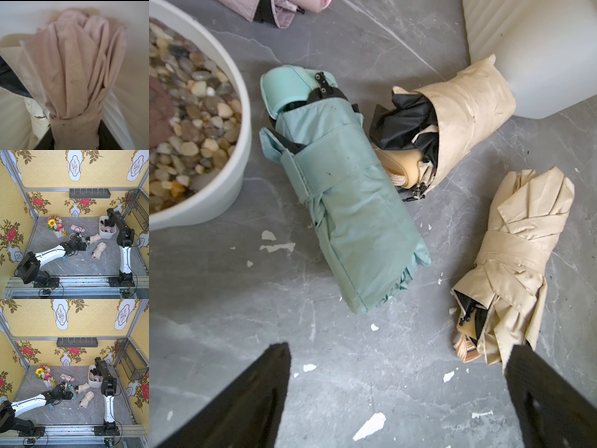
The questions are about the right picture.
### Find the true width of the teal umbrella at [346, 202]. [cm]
Looks like 6 centimeters.

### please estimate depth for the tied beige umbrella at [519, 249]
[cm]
Somewhere near 22 centimeters.

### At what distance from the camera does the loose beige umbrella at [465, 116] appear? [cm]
Somewhere near 20 centimeters.

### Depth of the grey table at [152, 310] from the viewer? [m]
It's about 0.15 meters away.

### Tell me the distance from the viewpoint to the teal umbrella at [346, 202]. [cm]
The depth is 16 centimeters.

